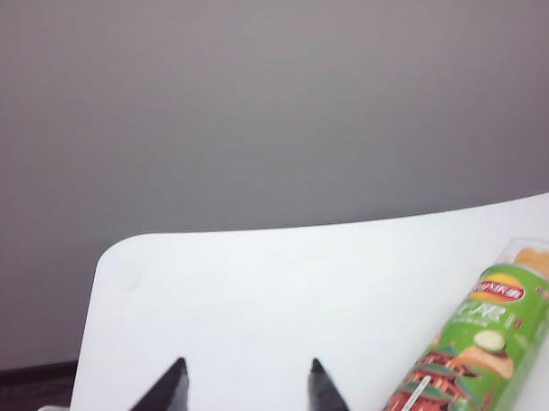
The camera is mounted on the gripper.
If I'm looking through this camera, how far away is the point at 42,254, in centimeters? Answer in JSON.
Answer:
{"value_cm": 87.6}
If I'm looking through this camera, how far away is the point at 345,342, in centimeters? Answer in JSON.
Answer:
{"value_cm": 36.1}
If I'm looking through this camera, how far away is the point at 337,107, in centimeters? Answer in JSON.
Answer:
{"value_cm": 80.1}
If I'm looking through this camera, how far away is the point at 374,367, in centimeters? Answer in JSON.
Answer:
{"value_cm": 34.1}
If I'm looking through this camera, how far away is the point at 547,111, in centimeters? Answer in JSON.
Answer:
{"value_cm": 89.8}
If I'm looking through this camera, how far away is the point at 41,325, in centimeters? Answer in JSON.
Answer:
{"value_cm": 98.6}
